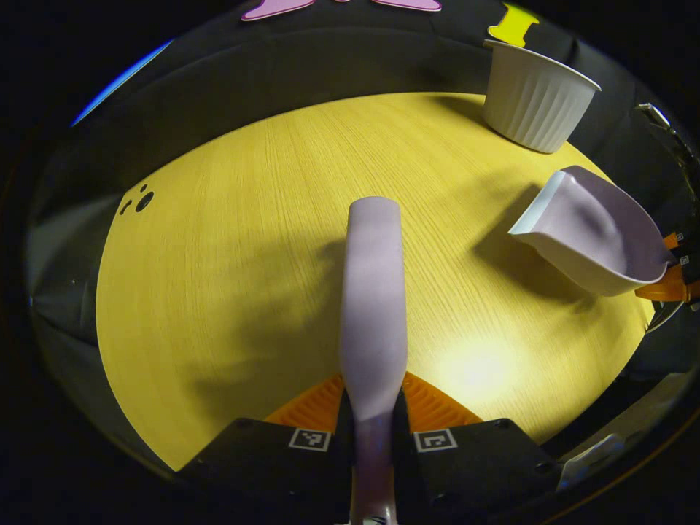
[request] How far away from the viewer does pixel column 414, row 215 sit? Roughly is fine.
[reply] Seen from the camera, pixel column 414, row 215 lies at a depth of 21 cm.
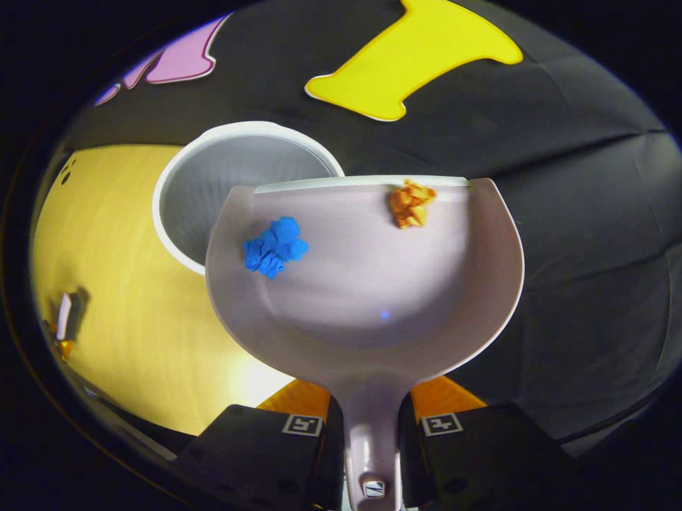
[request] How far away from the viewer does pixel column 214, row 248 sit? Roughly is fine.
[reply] Seen from the camera, pixel column 214, row 248 lies at a depth of 14 cm.
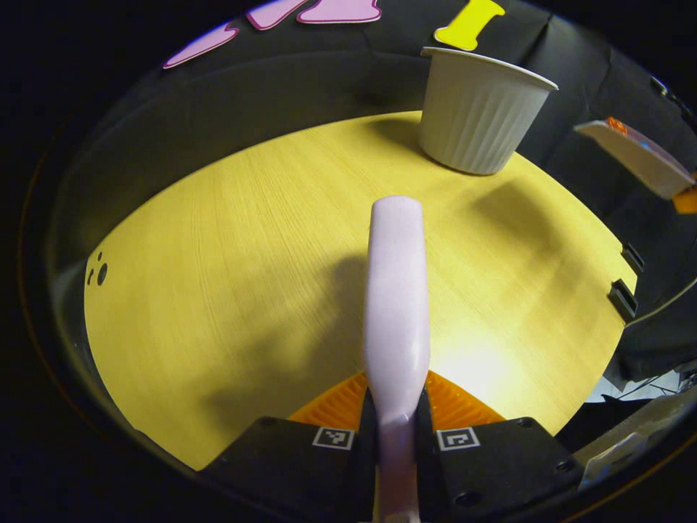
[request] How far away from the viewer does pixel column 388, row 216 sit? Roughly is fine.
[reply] Seen from the camera, pixel column 388, row 216 lies at a depth of 14 cm.
